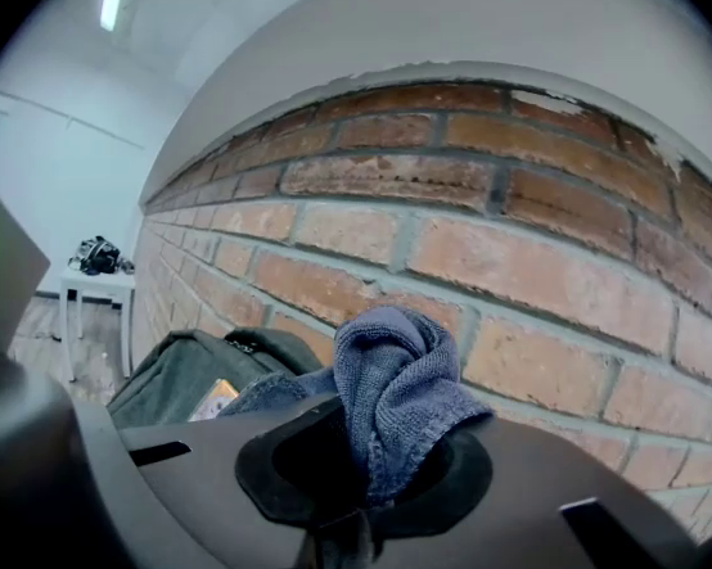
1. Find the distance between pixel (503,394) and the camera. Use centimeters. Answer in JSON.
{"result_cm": 9.6}
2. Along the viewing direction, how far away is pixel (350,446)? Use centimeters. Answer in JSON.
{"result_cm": 8.6}
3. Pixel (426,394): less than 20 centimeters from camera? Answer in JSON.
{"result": true}
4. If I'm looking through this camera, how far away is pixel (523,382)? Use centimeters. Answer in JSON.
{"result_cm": 9.2}
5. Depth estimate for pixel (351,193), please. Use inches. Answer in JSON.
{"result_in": 6.9}
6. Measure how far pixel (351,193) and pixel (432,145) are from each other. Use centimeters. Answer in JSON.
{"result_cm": 8.5}
